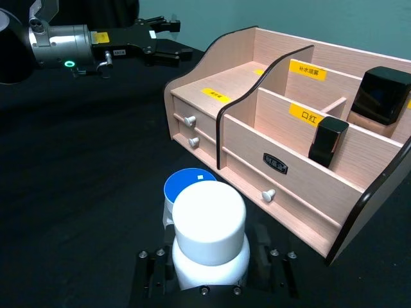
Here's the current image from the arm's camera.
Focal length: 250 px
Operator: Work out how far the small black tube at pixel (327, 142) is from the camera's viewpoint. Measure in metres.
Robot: I'd estimate 0.211 metres.
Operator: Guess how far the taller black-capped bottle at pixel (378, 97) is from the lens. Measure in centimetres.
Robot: Maybe 22.4 centimetres.
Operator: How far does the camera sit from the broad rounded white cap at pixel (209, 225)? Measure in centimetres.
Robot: I'd estimate 11.3 centimetres.
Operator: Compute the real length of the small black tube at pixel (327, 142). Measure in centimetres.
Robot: I make the small black tube at pixel (327, 142) about 4.2 centimetres.
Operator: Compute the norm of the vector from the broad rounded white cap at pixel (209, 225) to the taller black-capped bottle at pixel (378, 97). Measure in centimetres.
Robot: My estimate is 20.7 centimetres.
